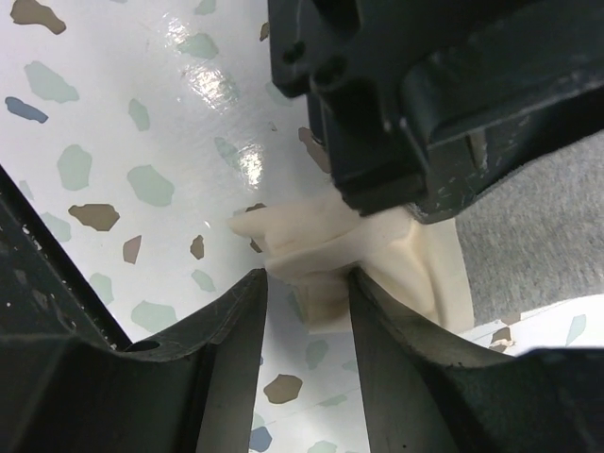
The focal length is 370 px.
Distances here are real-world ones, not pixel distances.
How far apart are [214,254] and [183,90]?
6.4cm

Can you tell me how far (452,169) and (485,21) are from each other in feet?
0.225

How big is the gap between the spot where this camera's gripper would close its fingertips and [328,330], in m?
0.027

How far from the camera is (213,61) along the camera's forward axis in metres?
0.132

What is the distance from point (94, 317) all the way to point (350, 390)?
0.119 metres

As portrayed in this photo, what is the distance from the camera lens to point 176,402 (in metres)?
0.053

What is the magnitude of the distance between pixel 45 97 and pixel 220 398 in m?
0.134

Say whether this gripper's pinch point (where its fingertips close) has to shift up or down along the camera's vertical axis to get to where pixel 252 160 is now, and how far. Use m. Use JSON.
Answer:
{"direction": "up", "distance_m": 0.045}

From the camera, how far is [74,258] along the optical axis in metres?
0.157

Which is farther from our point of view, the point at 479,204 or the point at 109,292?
the point at 109,292

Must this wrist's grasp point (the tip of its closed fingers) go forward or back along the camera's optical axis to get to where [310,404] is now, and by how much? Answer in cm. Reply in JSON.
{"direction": "forward", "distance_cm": 2.3}

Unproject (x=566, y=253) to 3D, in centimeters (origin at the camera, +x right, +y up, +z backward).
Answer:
(9.4, -0.8, -13.4)

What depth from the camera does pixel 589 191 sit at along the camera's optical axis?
13.3cm

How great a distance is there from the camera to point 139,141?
0.141m

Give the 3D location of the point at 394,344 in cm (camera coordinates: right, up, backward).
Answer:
(1.8, -2.3, -7.7)

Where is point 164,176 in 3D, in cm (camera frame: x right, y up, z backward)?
(-5.7, 2.2, -14.5)

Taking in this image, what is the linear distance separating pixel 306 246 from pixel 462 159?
0.061 metres

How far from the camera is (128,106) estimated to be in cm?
13.8

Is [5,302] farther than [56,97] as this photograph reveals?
Yes

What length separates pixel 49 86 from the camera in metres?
0.137

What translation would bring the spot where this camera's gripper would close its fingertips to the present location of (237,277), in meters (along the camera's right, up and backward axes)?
(-0.029, -0.001, -0.006)

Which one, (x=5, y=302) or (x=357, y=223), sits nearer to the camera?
(x=357, y=223)

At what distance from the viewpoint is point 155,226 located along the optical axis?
151 mm

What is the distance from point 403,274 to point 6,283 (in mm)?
167

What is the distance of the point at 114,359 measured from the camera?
0.040 metres
